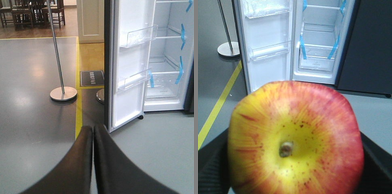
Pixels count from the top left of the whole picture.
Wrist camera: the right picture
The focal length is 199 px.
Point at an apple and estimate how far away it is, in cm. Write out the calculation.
Location: (294, 139)
Edges: (228, 137), (360, 137)
Span in the image = 360 - 228 = 132 px
Real span ≈ 6.1 cm
Depth = focal length * real span / span in the image = 199 * 6.1 / 132 = 9.2 cm
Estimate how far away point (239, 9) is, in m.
1.070
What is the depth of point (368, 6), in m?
1.196
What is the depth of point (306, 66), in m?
1.686
